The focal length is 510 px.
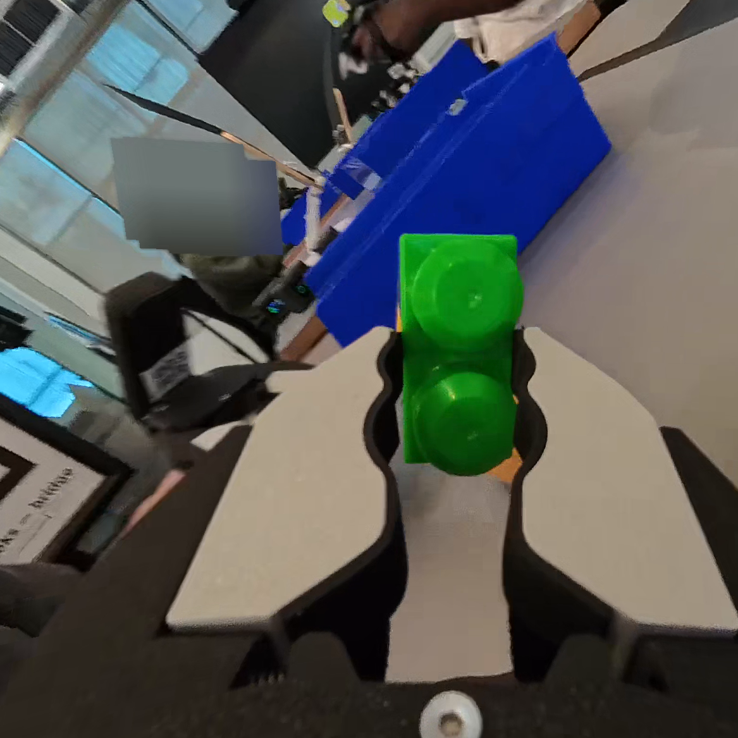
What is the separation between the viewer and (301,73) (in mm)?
3691

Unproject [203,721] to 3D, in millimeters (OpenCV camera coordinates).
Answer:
(-15, 34, 53)

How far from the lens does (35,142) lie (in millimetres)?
4826

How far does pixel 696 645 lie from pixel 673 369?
18.7 centimetres

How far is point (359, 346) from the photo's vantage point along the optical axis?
11.8 centimetres

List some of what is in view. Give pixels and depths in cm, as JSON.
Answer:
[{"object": "blue bin", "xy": [475, 174], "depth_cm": 38.9}, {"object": "green block", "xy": [458, 344], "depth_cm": 12.1}]

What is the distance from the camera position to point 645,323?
0.242 meters

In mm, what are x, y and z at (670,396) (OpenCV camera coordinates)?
(131, 12, 200)

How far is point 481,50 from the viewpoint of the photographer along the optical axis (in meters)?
1.144

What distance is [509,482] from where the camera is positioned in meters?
0.251

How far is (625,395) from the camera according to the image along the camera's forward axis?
0.307ft

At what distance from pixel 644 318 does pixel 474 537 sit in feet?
0.471

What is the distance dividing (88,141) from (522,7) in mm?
4795

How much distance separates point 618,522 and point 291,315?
0.988 metres

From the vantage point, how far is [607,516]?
70mm
